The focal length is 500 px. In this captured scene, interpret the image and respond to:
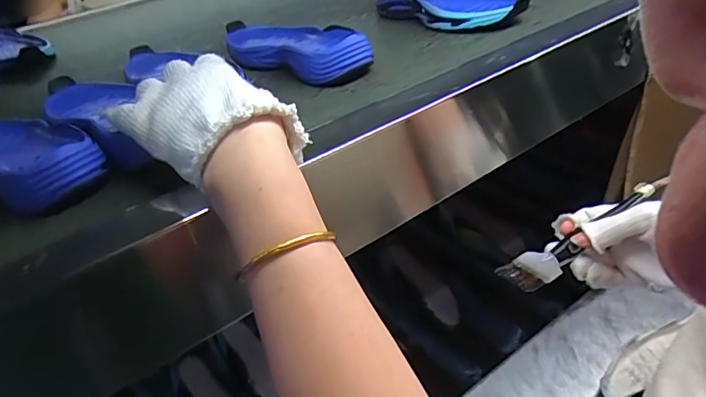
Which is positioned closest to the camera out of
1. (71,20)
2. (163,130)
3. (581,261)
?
(163,130)

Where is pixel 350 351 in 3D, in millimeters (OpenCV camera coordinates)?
(-1, 74, 244)

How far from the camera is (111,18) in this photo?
95.3cm

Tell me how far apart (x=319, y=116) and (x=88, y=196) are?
182 millimetres

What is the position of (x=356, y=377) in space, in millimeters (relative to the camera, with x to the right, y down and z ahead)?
(1, 86, 239)

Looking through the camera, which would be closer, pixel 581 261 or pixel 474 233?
pixel 581 261

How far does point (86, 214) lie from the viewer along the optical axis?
339 mm

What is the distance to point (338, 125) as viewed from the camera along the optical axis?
0.387 meters

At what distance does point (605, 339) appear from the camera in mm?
709

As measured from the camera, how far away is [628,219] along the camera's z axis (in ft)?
1.524

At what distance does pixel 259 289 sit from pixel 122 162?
168 mm

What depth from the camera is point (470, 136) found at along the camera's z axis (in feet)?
2.086

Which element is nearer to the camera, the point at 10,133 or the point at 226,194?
the point at 226,194

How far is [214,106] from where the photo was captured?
0.307m

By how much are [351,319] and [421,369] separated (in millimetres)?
586

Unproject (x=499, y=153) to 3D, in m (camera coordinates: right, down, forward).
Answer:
(0.174, -0.053, 0.615)

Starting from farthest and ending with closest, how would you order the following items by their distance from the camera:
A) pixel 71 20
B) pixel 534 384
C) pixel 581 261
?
1. pixel 71 20
2. pixel 534 384
3. pixel 581 261

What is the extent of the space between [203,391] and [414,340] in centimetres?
32.7

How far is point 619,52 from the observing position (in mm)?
555

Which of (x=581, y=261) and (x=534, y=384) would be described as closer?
(x=581, y=261)

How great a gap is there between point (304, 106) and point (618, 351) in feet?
1.759

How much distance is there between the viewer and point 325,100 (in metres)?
0.447

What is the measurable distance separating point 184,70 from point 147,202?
0.095 m
